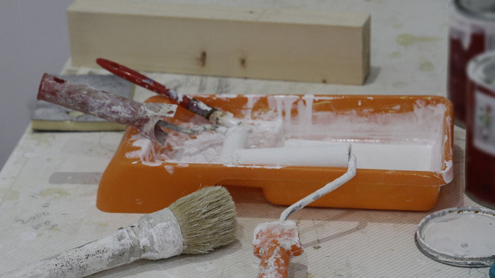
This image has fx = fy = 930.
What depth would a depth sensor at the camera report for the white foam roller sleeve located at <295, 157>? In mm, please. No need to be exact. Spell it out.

eight hundred three millimetres

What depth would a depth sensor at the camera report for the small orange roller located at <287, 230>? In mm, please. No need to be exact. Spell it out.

seven hundred forty-four millimetres

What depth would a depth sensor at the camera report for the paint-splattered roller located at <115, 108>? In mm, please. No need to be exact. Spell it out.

eight hundred fifty-two millimetres

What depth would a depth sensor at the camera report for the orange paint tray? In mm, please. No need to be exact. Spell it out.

nine hundred three millimetres

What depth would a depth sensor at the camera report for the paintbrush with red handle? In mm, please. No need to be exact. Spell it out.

nine hundred twelve millimetres

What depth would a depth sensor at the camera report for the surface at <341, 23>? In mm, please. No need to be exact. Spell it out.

one thousand millimetres

